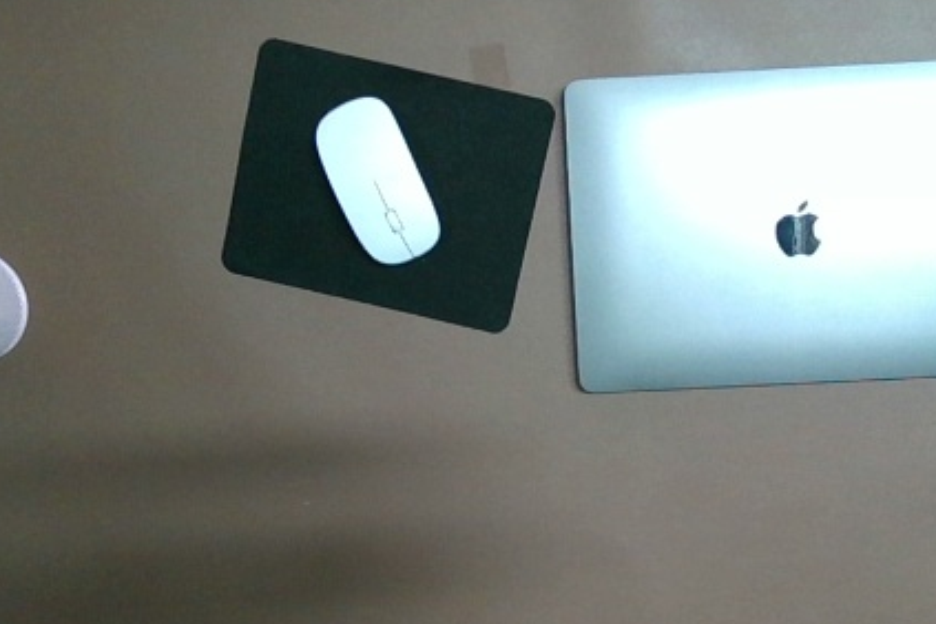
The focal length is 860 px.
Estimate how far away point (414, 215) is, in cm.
57.8
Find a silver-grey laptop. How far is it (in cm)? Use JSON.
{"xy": [786, 224], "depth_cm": 57.9}
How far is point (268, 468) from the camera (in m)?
0.62
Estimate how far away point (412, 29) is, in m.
0.58
